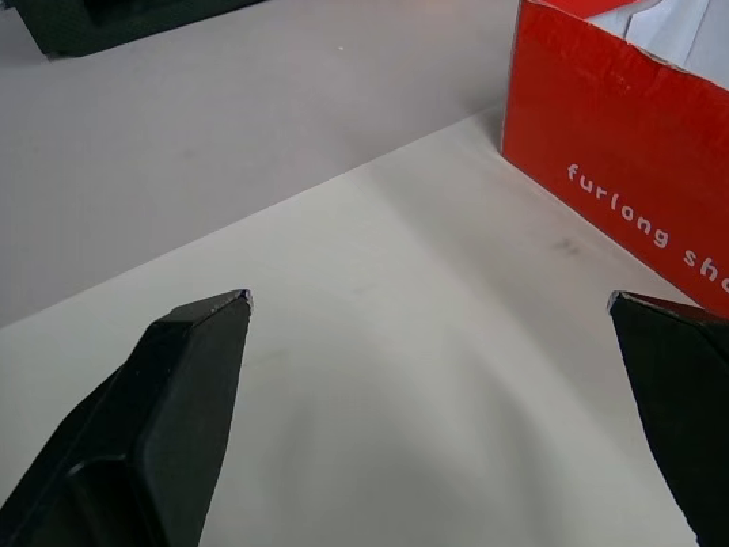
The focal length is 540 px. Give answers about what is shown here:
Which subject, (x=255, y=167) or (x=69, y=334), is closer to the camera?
(x=69, y=334)

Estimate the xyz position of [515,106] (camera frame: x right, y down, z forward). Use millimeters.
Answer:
(70, -78, 247)

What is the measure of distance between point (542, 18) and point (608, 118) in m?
0.049

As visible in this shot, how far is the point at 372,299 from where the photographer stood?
0.672 feet

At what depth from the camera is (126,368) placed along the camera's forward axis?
70 mm

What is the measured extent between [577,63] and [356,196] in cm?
10.7

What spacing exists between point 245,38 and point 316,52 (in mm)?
57

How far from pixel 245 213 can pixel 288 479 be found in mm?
128

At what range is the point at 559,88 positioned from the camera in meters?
0.220

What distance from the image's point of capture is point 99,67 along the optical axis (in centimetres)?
34.9

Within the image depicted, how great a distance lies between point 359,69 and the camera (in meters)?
0.326

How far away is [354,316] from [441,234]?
0.185 feet

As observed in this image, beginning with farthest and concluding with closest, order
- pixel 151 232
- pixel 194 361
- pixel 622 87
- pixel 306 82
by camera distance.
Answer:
pixel 306 82 > pixel 151 232 > pixel 622 87 > pixel 194 361

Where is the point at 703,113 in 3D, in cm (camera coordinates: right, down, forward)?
(11.1, -5.3, 17.1)

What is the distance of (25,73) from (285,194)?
0.733 ft

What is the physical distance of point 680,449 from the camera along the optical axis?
0.078 m

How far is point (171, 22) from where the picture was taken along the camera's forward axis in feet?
1.251

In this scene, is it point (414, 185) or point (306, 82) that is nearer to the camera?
point (414, 185)

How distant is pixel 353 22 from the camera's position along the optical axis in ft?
1.212

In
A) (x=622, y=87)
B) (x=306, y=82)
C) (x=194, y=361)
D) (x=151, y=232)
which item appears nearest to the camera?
(x=194, y=361)

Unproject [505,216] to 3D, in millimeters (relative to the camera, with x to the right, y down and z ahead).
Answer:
(61, -25, 232)

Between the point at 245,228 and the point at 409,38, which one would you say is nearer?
the point at 245,228

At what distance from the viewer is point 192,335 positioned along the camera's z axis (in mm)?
76
